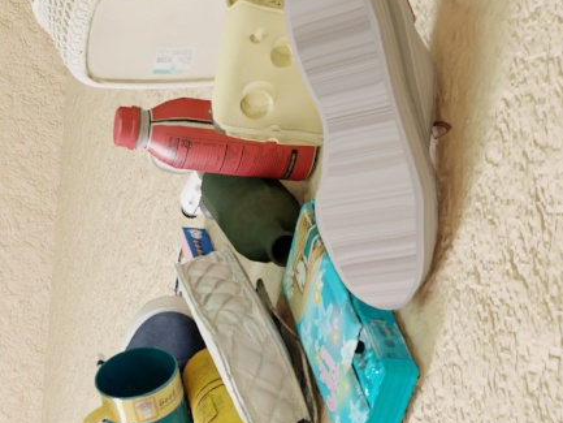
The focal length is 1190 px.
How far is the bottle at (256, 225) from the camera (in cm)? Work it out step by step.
Opposite edges: (199, 205), (300, 205)
Actual size: about 9.3 cm
Apparent size = 300 - 199 = 101 px
Depth = focal length * actual size / apparent size = 1190 * 9.3 / 101 = 109.6 cm
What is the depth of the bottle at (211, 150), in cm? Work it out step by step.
Opposite edges: (112, 131), (318, 148)
Actual size: about 18.1 cm
Apparent size = sqrt((318 - 112)^2 + (148 - 131)^2) = 207 px
Depth = focal length * actual size / apparent size = 1190 * 18.1 / 207 = 104.1 cm
